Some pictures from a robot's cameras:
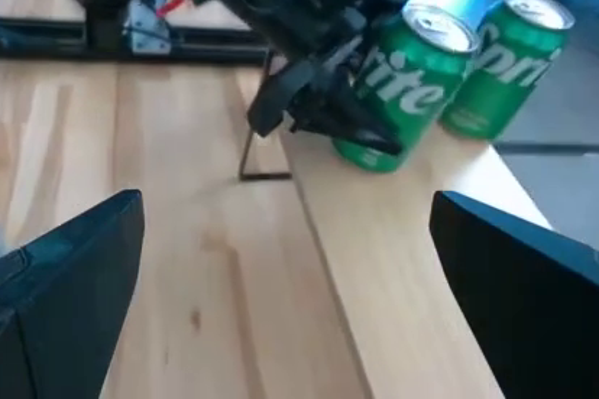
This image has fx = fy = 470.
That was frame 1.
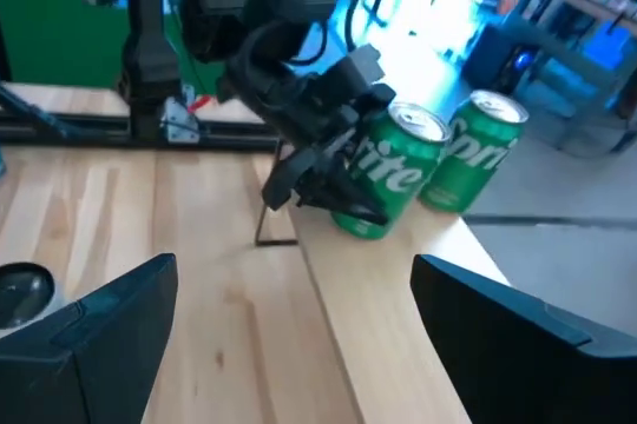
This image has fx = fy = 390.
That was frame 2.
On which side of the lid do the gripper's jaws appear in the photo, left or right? left
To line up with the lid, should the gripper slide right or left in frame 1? right
